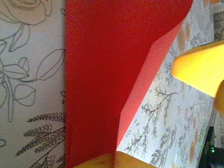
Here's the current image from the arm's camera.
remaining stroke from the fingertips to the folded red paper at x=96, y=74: 0.015 m
